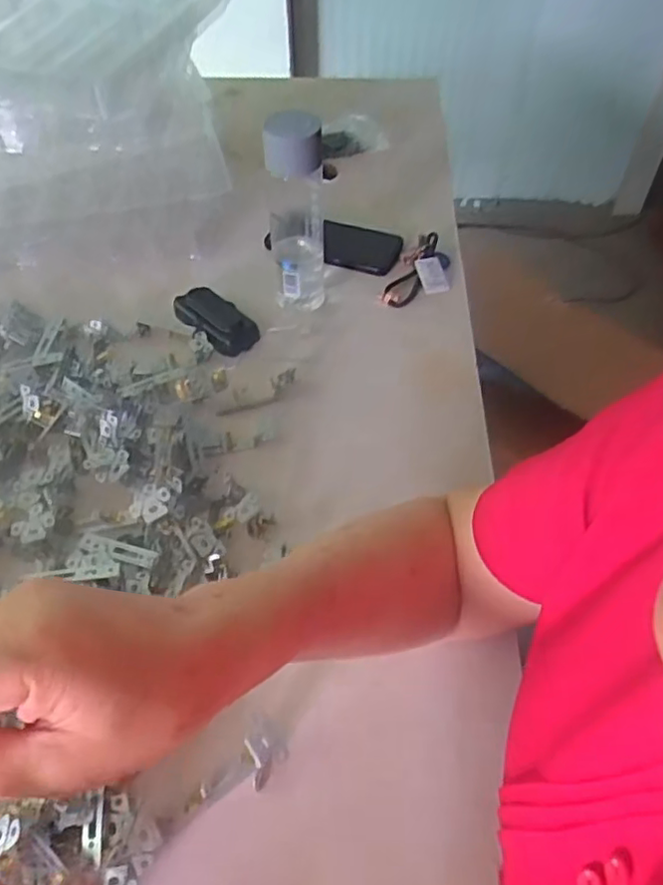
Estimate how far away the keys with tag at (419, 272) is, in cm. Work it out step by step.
Opposite edges: (437, 233), (387, 305)
Actual span ≈ 10.5 cm
Span in pixels = √((437 − 387)² + (305 − 233)²) = 88 px
Focal length ≈ 620 px
Distance from the camera = focal length × actual span / span in pixels = 620 × 10.5 / 88 = 74.0 cm
